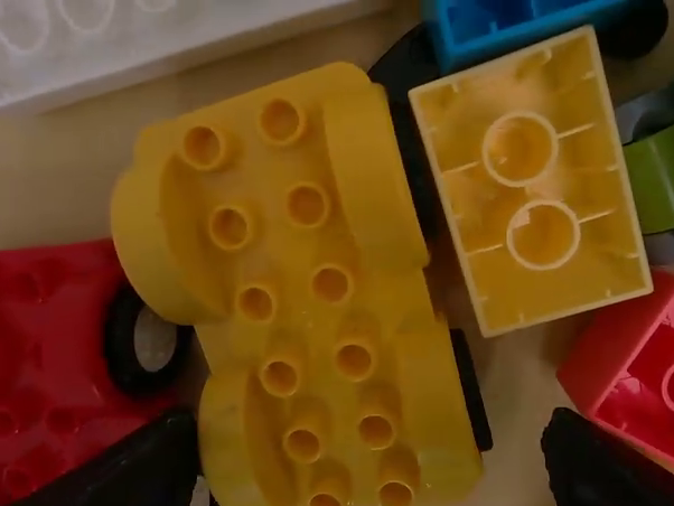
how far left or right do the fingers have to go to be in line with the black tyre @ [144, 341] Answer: Left: 53 millimeters.
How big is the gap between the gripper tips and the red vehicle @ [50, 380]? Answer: About 70 millimeters.
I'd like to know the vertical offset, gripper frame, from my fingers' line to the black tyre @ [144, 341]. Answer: Up: 13 millimeters.
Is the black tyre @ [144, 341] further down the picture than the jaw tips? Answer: No.
